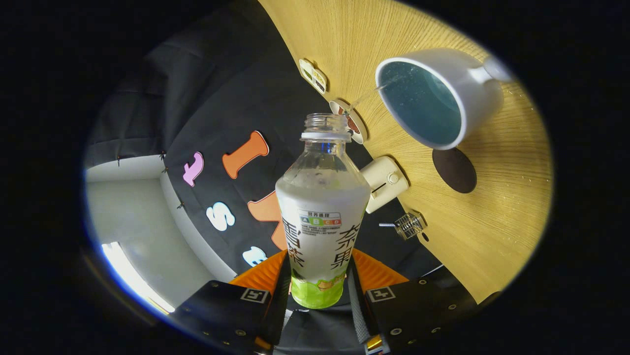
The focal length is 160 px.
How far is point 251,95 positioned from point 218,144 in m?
0.36

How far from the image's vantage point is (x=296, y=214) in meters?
0.08

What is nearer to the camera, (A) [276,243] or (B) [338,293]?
(B) [338,293]

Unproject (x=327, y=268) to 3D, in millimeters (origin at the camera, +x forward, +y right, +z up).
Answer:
(99, 6, -68)

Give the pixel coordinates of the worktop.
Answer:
(497, 207)

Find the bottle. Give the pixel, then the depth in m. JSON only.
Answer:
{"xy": [321, 217], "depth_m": 0.080}

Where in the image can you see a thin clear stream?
(366, 95)

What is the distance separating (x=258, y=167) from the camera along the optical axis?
72.1 centimetres

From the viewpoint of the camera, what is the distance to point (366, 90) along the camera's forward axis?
298 mm

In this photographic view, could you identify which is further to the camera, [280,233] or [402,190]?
[280,233]

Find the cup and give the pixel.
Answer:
(443, 96)

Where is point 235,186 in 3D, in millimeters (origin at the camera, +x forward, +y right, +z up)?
(764, -438, -17)

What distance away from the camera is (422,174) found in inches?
13.25

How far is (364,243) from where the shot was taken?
2.297 ft

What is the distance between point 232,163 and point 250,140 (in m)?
0.17

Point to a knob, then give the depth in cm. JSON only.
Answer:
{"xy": [393, 178], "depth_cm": 37.7}

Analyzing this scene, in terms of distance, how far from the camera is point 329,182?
8.2 cm

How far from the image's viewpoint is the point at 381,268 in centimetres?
10.0

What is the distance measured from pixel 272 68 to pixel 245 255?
1.27m

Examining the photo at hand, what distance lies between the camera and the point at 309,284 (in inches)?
4.28

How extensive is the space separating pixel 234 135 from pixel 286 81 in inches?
16.42

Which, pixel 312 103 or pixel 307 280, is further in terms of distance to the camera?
pixel 312 103
